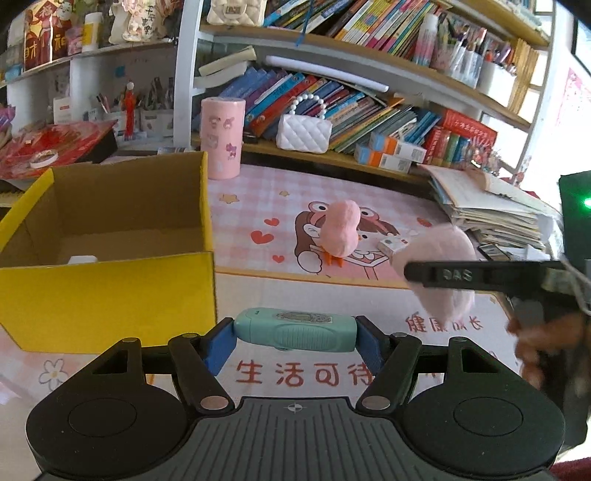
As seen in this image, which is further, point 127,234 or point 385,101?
point 385,101

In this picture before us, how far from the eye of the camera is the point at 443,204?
1.930 ft

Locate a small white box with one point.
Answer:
(392,246)

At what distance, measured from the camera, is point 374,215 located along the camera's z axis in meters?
0.530

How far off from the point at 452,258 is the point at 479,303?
0.218 meters

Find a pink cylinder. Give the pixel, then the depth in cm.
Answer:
(222,137), 47.9 cm

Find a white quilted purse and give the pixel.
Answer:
(304,132)

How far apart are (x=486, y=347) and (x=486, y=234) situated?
1.086 feet

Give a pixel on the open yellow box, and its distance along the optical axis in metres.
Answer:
[107, 296], 0.169 metres

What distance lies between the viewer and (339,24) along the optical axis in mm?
482

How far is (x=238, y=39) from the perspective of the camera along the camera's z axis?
1.754 ft

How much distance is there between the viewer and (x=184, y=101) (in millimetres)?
527

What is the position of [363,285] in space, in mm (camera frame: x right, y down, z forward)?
(90, 40, 360)

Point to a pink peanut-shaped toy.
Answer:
(342,233)

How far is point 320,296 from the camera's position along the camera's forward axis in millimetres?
331

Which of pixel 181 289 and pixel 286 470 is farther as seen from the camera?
pixel 181 289

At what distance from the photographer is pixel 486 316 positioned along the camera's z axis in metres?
0.348

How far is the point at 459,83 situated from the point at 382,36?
0.220 metres

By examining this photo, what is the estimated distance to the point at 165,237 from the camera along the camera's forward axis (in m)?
0.355

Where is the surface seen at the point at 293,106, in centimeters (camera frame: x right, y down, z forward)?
(-0.8, -34.9, 57.9)

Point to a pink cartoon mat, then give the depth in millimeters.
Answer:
[281,207], 485 millimeters

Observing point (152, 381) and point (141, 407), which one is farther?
point (152, 381)

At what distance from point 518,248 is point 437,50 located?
0.529 m
